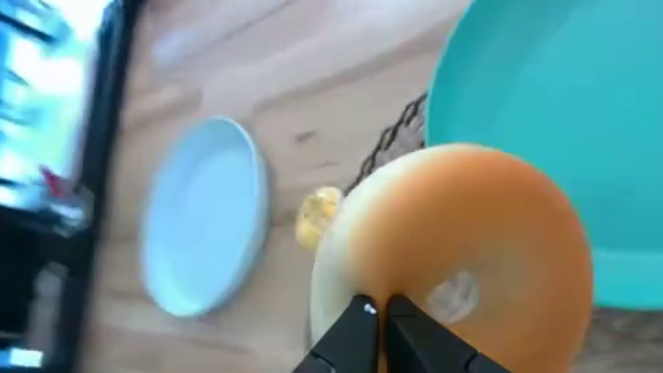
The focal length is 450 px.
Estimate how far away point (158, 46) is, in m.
0.572
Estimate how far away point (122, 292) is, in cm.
52.2
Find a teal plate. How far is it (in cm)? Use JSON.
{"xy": [626, 89], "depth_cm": 21.8}
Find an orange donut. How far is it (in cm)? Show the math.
Location: (456, 232)
Endpoints: (330, 229), (592, 284)
Span in the image = √((592 - 330)² + (284 - 229)²) = 268 px
True span ≈ 7.0 cm
Distance = focal length × true span / span in the image = 450 × 7.0 / 268 = 11.8 cm
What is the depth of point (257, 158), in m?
0.376
